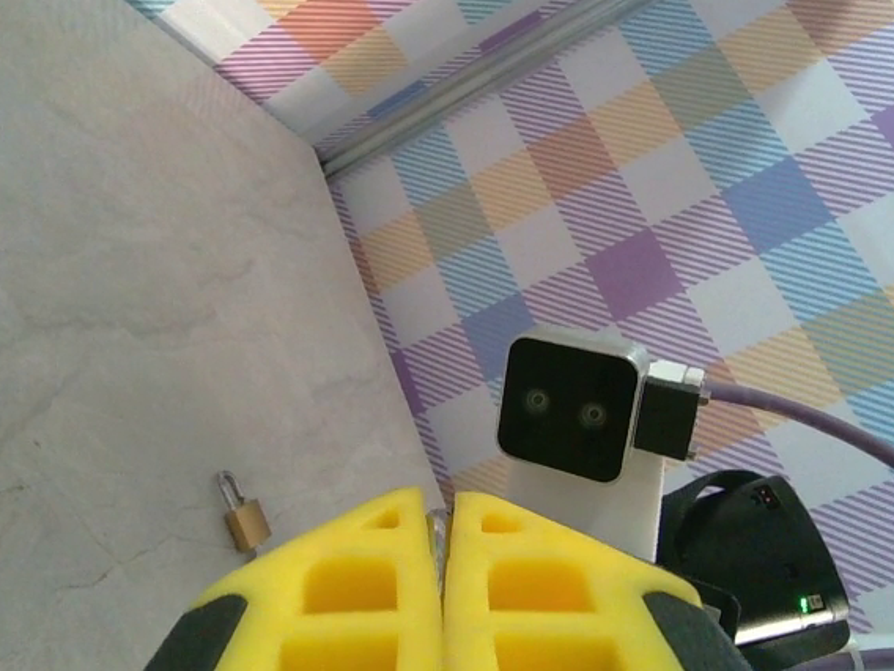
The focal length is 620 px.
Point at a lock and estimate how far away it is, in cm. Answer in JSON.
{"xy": [244, 517], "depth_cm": 35.9}
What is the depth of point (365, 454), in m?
0.56
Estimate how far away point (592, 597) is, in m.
0.07
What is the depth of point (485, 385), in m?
0.78
